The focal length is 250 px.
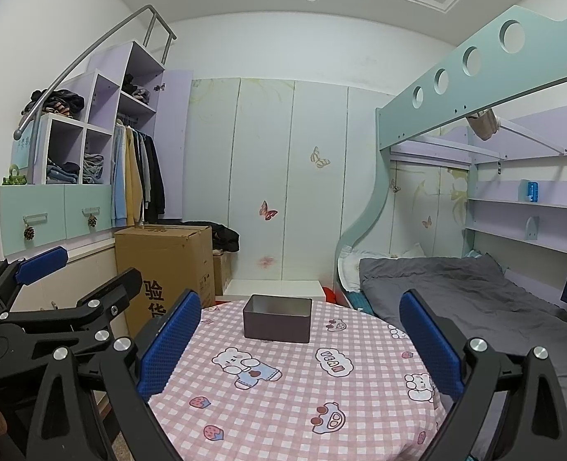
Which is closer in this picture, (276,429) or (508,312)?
(276,429)

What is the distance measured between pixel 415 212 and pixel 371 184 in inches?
16.42

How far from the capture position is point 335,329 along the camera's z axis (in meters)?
0.56

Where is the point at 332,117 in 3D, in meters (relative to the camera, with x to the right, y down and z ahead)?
(0.343, -0.794, 1.658)

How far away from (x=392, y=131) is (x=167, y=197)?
61.00 inches

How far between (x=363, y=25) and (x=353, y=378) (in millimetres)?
2369

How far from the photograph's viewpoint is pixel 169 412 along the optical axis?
274 millimetres

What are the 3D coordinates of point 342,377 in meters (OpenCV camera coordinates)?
(0.099, 0.258, 0.387)

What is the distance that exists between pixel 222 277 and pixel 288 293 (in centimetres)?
41.5

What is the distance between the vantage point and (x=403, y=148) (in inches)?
64.49

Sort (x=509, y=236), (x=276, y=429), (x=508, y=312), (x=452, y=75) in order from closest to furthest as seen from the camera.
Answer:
1. (x=276, y=429)
2. (x=452, y=75)
3. (x=508, y=312)
4. (x=509, y=236)

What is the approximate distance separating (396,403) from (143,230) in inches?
48.67

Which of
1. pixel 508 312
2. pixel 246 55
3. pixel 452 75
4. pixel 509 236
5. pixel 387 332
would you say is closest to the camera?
pixel 387 332

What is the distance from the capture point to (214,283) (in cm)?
146.3

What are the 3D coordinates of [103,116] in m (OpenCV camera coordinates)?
(-1.032, -0.624, 1.070)

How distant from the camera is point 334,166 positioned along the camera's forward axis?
67.13 inches

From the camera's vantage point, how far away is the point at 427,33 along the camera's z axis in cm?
152.5

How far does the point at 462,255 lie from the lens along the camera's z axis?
176.8 centimetres

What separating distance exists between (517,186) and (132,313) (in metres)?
2.46

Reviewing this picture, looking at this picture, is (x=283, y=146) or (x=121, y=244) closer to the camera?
(x=121, y=244)

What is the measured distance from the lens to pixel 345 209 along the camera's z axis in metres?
1.75

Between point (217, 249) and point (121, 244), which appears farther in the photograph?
point (217, 249)

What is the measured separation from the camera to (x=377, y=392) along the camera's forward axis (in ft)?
1.10
